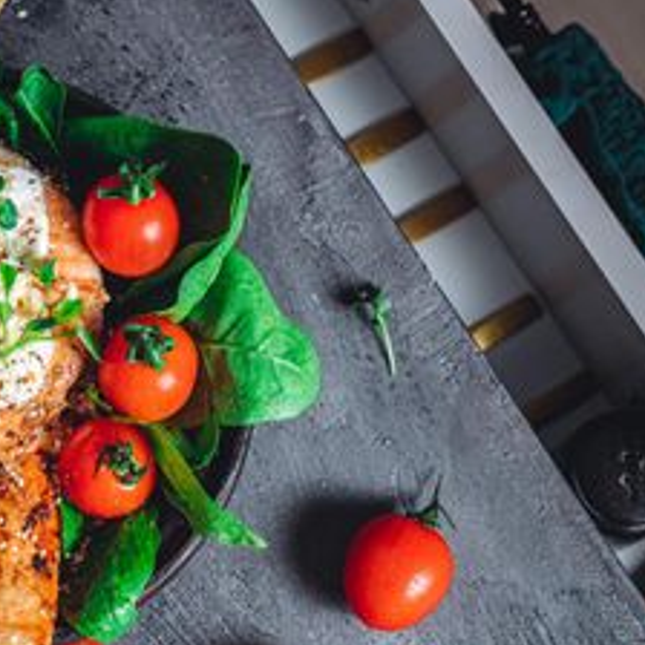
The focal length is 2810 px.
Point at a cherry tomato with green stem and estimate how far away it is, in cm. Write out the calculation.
Pixel: (398, 568)
Edge pixels: (367, 626), (433, 505)
Span in pixels = sqrt((433 - 367)^2 + (626 - 505)^2) = 138 px
True span ≈ 4.7 cm
Distance = focal length * true span / span in pixels = 2810 * 4.7 / 138 = 95.7 cm
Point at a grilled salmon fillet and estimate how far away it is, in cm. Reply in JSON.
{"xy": [27, 459], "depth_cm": 91.2}
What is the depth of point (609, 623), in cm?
97.9
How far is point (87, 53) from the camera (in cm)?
99.2
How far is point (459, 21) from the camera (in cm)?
99.7
